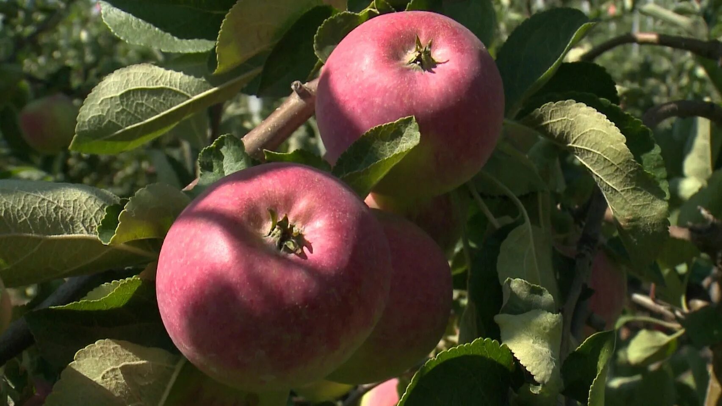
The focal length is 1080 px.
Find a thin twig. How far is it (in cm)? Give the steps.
Pixel: (582, 263)
Edge pixels: (562, 356), (600, 190)
Size in the image = √((600 - 562)² + (356 - 190)²) = 170 px
Real size ≈ 6.8 cm
Depth = focal length × real size / size in the image = 1080 × 6.8 / 170 = 43.2 cm
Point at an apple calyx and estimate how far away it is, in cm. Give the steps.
Pixel: (285, 235)
Edge pixels: (269, 209), (300, 253)
Size in the image = √((300 - 269)² + (253 - 209)²) = 54 px
Real size ≈ 1.6 cm
Depth = focal length × real size / size in the image = 1080 × 1.6 / 54 = 32.0 cm
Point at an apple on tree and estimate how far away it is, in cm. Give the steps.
Pixel: (273, 276)
Edge pixels: (173, 341), (372, 215)
Size in the image = √((372 - 173)² + (341 - 215)²) = 236 px
Real size ≈ 7.0 cm
Depth = focal length × real size / size in the image = 1080 × 7.0 / 236 = 32.0 cm
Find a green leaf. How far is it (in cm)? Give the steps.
Pixel: (139, 117)
Edge pixels: (76, 128), (259, 68)
Size in the image = √((259 - 76)² + (128 - 68)²) = 193 px
Real size ≈ 7.7 cm
Depth = focal length × real size / size in the image = 1080 × 7.7 / 193 = 43.1 cm
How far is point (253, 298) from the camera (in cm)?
31.1
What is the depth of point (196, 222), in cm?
32.5
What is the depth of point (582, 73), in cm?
44.9
